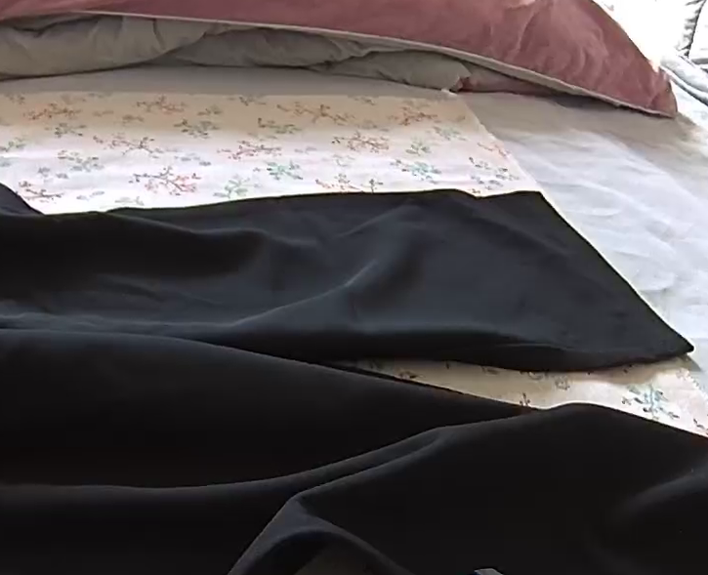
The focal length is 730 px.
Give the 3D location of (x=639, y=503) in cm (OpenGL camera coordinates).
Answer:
(14.4, -9.9, -32.8)

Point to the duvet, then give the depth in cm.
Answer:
(116,3), 75.5 cm

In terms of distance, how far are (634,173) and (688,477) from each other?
506 mm

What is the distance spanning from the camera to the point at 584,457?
33.1 cm

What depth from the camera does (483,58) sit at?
0.896 meters

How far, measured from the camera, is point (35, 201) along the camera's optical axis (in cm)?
51.4

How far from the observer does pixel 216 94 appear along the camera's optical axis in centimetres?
77.8

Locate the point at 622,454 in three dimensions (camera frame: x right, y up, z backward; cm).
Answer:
(13.6, -7.7, -33.8)

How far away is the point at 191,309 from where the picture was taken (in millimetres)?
415

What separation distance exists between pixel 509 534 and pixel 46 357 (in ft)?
0.737

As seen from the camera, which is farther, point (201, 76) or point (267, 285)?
point (201, 76)

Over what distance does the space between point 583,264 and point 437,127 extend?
0.270 meters

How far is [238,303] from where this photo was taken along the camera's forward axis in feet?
1.420

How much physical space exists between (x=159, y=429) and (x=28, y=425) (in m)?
0.060

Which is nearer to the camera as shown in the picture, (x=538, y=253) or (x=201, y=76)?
(x=538, y=253)

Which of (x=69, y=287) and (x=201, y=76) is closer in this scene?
(x=69, y=287)

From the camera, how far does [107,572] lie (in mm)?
259

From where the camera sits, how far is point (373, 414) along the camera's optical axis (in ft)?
1.115
